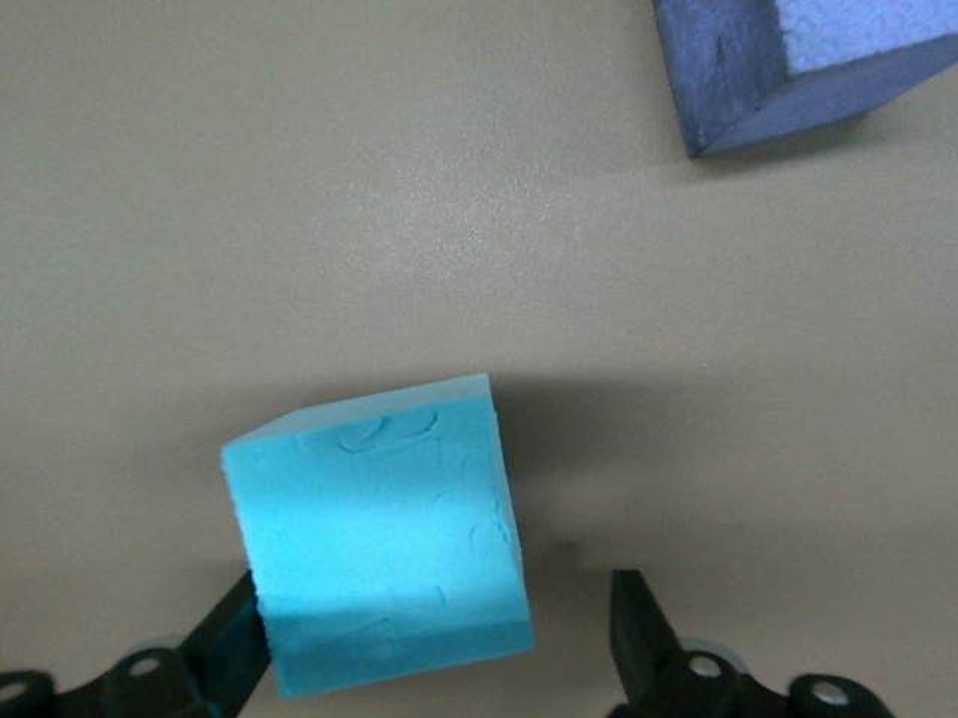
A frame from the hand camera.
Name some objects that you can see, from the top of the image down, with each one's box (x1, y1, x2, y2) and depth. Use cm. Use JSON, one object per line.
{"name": "dark blue block", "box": [654, 0, 958, 156], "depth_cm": 13.9}
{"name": "light blue foam cube", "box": [222, 375, 533, 697], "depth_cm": 12.6}

